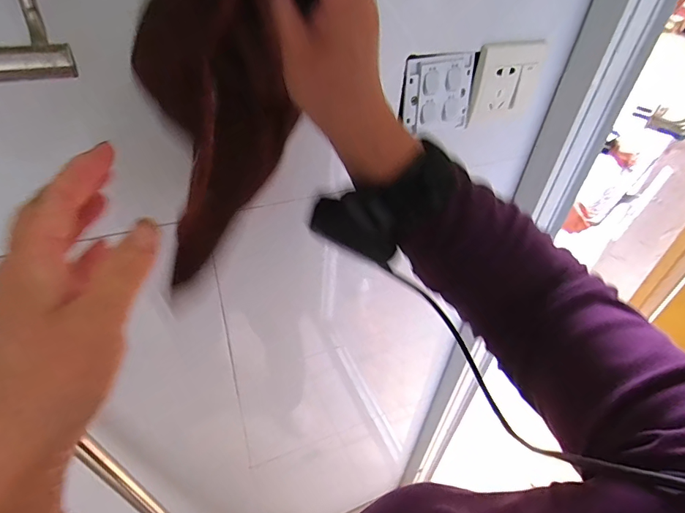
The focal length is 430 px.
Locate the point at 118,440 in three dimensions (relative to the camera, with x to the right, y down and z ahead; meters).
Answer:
(-0.336, 0.276, 0.644)

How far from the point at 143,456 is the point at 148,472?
36mm

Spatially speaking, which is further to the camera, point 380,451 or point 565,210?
point 380,451

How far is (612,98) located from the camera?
0.532 m

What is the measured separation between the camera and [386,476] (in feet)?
4.468

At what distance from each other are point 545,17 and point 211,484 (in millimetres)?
966

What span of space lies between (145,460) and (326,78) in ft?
2.308

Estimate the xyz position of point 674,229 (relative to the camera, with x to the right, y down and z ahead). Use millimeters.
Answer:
(1059, -85, 1369)

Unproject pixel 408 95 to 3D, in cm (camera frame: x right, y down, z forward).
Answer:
(6.8, -16.6, 44.1)

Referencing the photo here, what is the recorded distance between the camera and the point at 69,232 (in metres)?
0.193

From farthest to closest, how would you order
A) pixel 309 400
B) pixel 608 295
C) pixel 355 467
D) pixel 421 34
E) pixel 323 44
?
pixel 309 400 > pixel 355 467 > pixel 421 34 > pixel 608 295 > pixel 323 44

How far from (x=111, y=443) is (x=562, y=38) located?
32.10 inches

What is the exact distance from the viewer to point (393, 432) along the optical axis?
151.4cm

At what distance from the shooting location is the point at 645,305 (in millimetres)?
1511

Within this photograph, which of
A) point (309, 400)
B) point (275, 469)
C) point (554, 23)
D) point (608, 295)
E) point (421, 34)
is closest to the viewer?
point (608, 295)

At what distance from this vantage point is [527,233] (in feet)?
1.018

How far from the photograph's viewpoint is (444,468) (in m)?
1.135

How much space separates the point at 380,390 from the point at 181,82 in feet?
5.189

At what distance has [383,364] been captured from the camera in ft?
5.802

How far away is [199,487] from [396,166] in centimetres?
79.4

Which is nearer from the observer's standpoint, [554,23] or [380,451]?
[554,23]

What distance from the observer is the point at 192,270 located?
1.076 ft

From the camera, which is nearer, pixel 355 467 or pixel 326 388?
pixel 355 467
